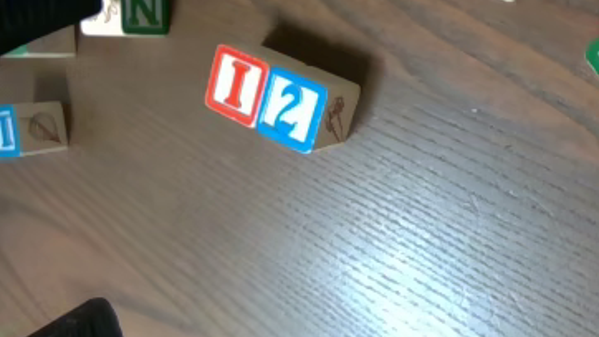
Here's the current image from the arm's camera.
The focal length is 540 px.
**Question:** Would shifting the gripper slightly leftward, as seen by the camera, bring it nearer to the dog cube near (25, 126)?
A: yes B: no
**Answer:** A

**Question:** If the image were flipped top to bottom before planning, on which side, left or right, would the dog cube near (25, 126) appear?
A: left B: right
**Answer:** A

